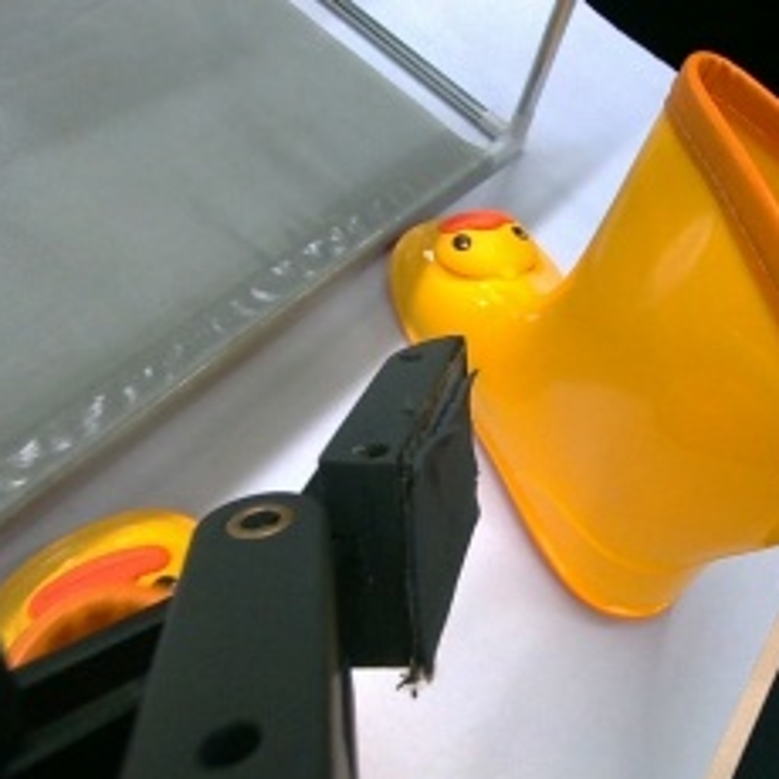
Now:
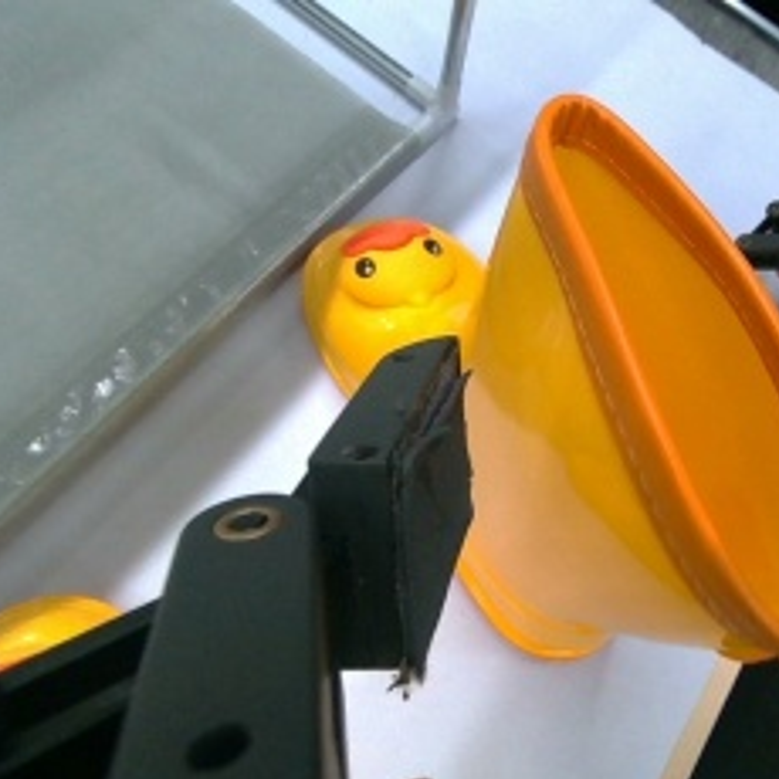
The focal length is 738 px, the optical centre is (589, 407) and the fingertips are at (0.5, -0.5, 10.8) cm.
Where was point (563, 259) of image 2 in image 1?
[728, 185]
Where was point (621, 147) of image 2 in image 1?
[756, 104]
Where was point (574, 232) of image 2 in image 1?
[740, 158]
